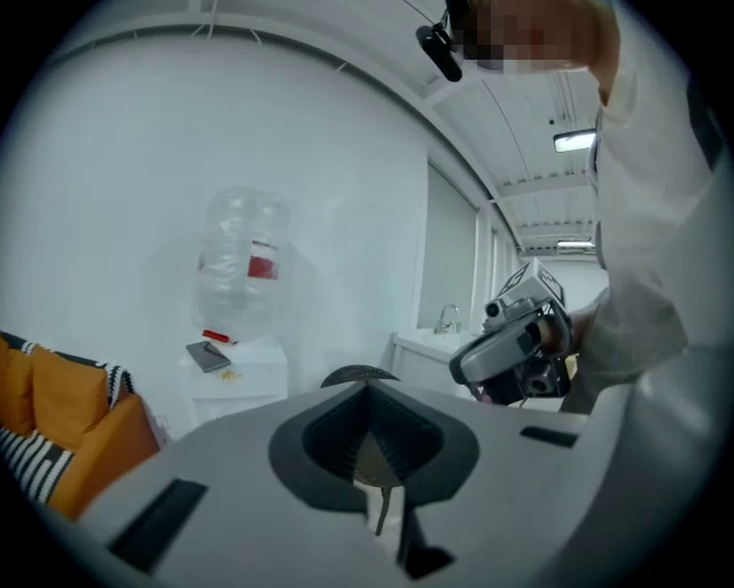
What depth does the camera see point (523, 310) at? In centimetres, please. 15.8 centimetres.
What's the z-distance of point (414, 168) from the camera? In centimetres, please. 119.2 centimetres.
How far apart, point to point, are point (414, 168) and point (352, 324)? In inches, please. 51.3 inches.
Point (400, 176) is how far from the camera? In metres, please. 1.107 metres.
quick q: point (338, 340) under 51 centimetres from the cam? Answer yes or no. No.
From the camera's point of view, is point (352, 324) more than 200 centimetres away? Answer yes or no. No.
